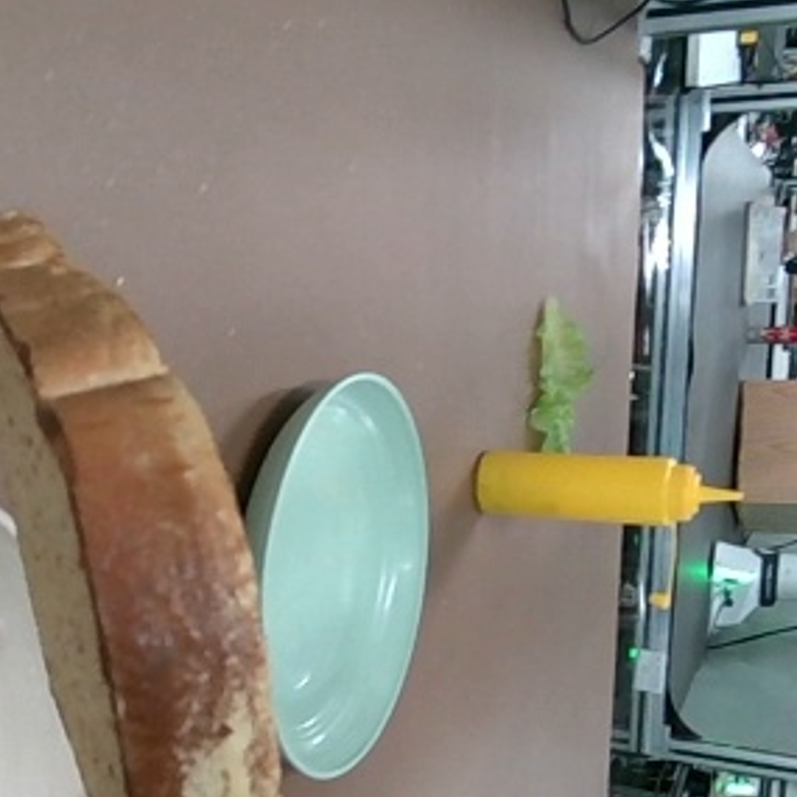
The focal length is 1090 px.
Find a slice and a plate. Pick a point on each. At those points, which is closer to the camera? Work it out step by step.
Slice: pixel (141, 574), depth ≈ 11.2 cm
Plate: pixel (339, 501), depth ≈ 56.9 cm
Compare the depths: 11.2 < 56.9
Answer: slice
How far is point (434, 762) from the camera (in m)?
0.781
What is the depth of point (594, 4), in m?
1.027
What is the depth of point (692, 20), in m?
1.264
